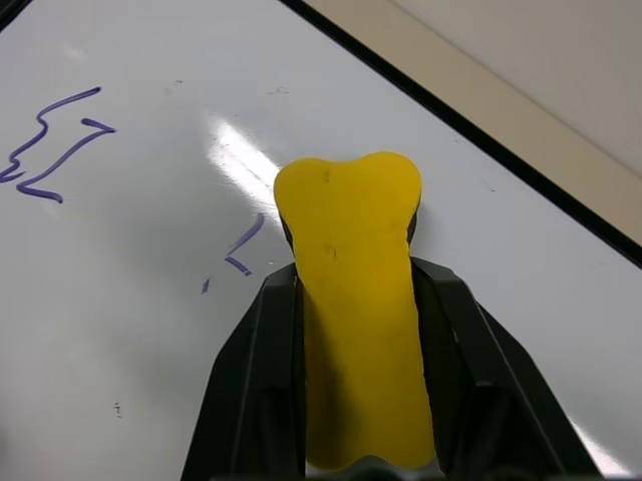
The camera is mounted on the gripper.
viewer distance to the eraser at pixel (x=352, y=291)	0.086 meters
Euclidean the eraser at pixel (x=352, y=291)–the point at (x=56, y=431)	0.105 meters
depth of the point at (x=151, y=361)	0.120 meters
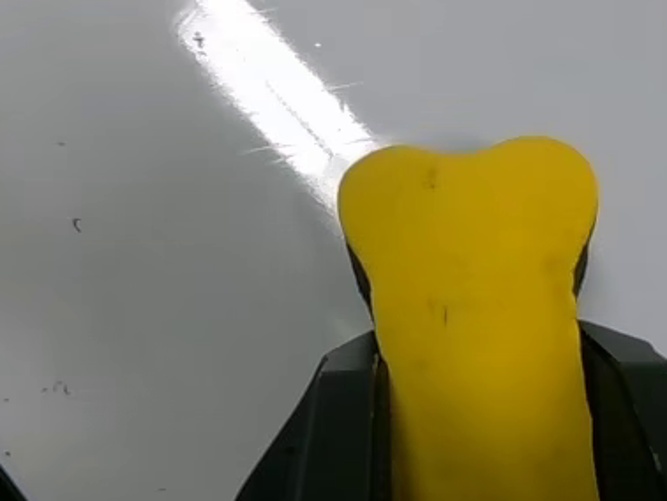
viewer distance to the point at (x=43, y=486)	0.111 meters
Euclidean the eraser at pixel (x=477, y=399)–the point at (x=344, y=74)	0.067 meters
depth of the eraser at pixel (x=477, y=399)	0.080 meters
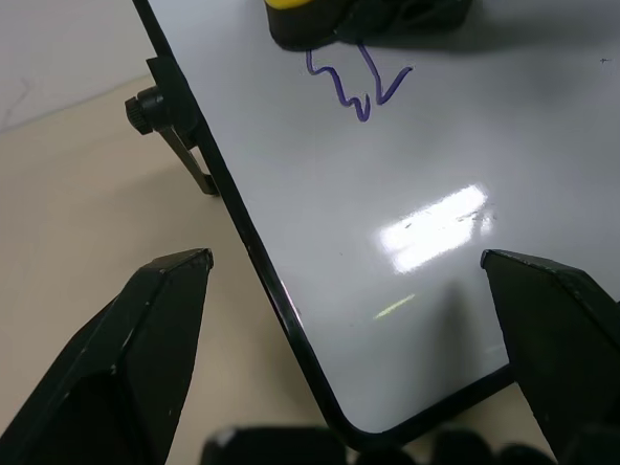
viewer distance to the thin purple-blue zigzag scribble at pixel (x=379, y=100)	0.141 meters
Euclidean the thin purple-blue zigzag scribble at pixel (x=379, y=100)–the whiteboard at pixel (x=420, y=163)	0.027 meters
depth of the whiteboard at pixel (x=420, y=163)	0.132 meters
